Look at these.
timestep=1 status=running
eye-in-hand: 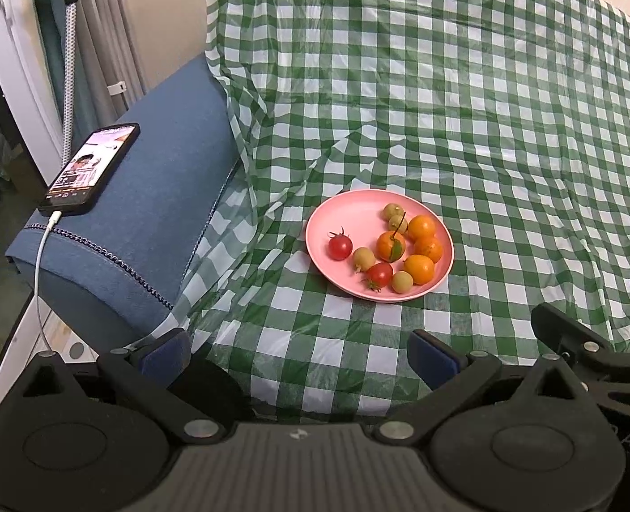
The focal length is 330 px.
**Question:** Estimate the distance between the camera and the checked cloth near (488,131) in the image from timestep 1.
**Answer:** 59.8 cm.

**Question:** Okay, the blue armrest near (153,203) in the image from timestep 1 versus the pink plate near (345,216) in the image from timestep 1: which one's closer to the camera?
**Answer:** The blue armrest.

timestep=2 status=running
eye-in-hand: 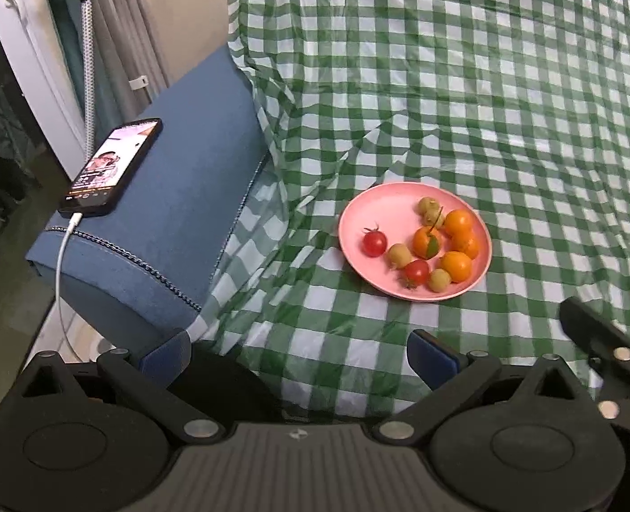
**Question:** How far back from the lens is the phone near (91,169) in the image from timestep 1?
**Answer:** 29.2 cm.

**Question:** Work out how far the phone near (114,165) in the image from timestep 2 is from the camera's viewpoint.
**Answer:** 29.6 cm.

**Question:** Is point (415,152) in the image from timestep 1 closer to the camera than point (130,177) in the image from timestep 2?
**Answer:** No.

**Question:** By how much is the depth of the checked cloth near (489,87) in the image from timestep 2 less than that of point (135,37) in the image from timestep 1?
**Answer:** 23.7 cm.

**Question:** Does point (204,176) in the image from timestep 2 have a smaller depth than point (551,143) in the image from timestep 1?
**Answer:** Yes.

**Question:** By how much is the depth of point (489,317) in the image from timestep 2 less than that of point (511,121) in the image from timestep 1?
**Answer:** 24.2 cm.

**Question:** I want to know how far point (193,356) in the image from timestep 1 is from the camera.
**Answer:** 34.0 cm.

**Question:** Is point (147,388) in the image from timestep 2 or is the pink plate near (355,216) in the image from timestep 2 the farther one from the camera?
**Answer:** The pink plate near (355,216) in the image from timestep 2.

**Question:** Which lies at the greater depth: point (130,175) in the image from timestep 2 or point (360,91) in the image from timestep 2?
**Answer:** Point (360,91) in the image from timestep 2.

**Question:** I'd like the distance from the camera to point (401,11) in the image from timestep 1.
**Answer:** 55.2 cm.

